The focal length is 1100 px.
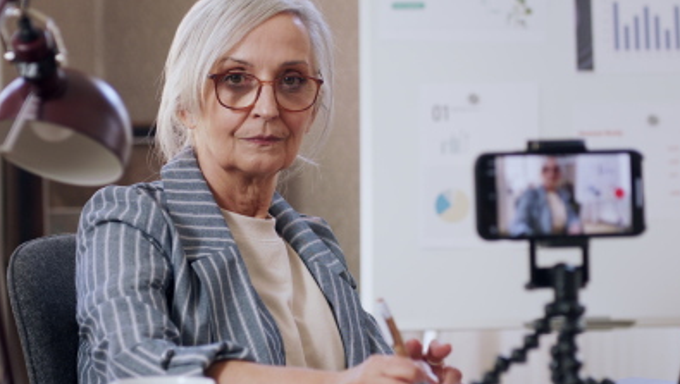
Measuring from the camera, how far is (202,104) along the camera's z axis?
5.10 ft

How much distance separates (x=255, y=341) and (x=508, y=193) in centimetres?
62

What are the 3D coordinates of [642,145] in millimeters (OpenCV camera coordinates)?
(697, -107, 2510)

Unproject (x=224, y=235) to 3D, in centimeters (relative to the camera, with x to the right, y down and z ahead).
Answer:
(-15, 6, 145)

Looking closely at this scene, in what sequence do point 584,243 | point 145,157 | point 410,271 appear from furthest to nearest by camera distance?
point 145,157
point 410,271
point 584,243

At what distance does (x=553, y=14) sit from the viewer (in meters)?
2.52

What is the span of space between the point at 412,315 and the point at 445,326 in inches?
3.0

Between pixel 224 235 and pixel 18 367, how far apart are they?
1.73 m

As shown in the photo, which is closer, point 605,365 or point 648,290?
point 648,290

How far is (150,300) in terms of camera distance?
1283 mm

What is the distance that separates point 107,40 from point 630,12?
1.64 meters

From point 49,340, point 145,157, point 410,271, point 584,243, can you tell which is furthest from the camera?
point 145,157

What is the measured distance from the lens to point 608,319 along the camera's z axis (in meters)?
2.49

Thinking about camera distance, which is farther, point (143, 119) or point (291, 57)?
point (143, 119)

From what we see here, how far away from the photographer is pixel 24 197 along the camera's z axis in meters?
3.02

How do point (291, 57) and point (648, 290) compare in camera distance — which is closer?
point (291, 57)

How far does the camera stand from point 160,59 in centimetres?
336

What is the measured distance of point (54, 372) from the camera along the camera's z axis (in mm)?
1331

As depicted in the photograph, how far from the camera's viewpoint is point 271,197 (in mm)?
1644

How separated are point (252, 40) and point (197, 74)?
9 cm

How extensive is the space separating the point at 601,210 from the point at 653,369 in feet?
8.33

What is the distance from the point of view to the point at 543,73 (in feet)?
8.24

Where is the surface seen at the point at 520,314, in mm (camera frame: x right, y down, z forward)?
(409, 277, 2483)
